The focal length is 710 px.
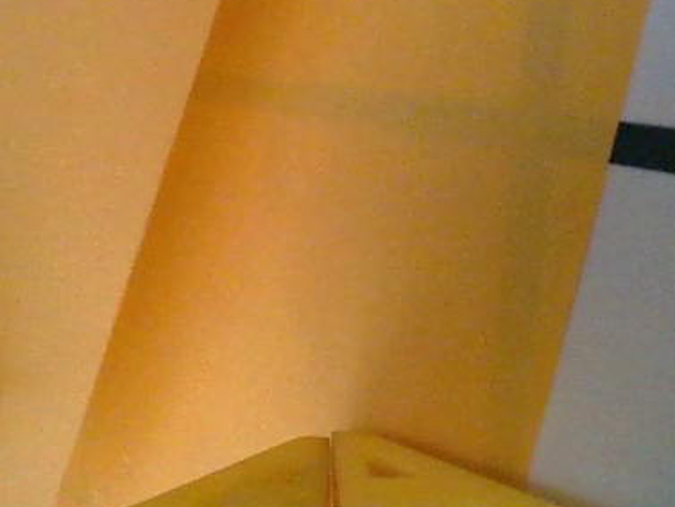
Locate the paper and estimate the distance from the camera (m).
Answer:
[425, 133], 0.078 m

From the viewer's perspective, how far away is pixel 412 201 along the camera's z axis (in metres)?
0.081

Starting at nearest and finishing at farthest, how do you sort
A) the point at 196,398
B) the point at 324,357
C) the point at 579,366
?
the point at 579,366 < the point at 324,357 < the point at 196,398

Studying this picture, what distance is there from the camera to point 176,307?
0.394ft

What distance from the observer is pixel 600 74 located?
63 millimetres

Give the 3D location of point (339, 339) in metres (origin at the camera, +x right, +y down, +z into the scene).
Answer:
(0.000, 0.011, 0.095)

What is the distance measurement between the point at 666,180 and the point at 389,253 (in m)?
0.033

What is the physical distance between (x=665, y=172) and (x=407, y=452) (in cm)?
4.2

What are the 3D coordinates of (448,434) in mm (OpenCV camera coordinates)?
(13, 21, 85)

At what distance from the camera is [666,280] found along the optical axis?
0.209 ft

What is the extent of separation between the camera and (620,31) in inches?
2.42

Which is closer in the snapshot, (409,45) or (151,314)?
(409,45)

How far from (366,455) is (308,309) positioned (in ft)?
0.073

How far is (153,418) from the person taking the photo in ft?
0.440

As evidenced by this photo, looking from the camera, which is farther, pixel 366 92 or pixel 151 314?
pixel 151 314

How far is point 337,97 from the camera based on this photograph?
8.5cm

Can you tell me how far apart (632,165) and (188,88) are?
6.5 centimetres

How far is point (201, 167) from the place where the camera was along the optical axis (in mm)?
107
